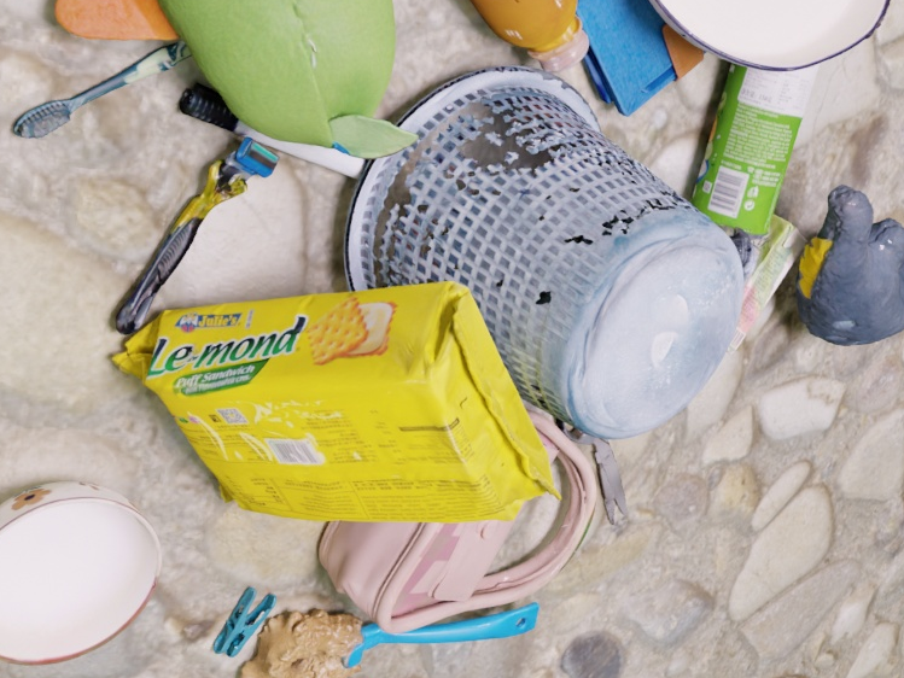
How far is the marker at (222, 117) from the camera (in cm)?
68.4
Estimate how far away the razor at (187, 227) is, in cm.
67.1
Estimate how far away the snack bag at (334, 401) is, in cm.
67.1
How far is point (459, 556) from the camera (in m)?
0.833
